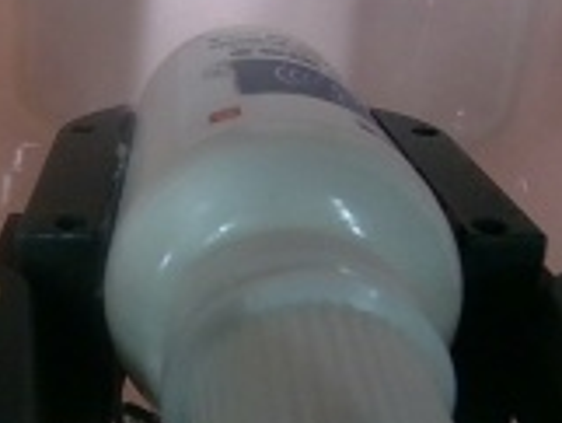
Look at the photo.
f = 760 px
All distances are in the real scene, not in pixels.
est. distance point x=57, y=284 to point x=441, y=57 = 16.2 cm
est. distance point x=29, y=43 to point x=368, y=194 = 15.1 cm
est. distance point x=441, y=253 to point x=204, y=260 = 2.3 cm
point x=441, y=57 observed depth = 21.6 cm
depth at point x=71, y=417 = 8.2 cm
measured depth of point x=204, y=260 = 7.0 cm
